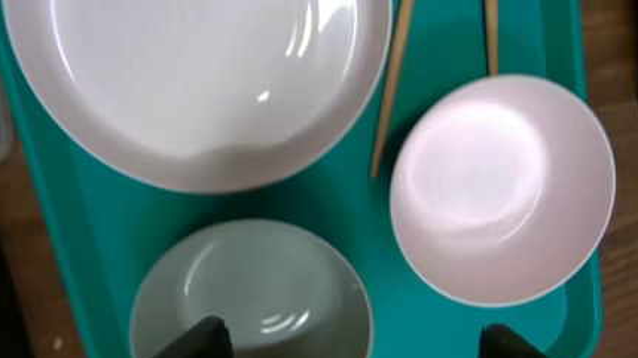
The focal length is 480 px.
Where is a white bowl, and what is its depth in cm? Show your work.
Location: (198, 12)
Edge pixels: (14, 48), (385, 48)
Span in the image = 385 - 14 = 371 px
Real span ~ 18.2 cm
Distance from the camera = focal length * real span / span in the image = 480 * 18.2 / 371 = 23.5 cm
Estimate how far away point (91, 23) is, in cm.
24.7
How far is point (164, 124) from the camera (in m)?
0.261
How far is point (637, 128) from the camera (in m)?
0.303
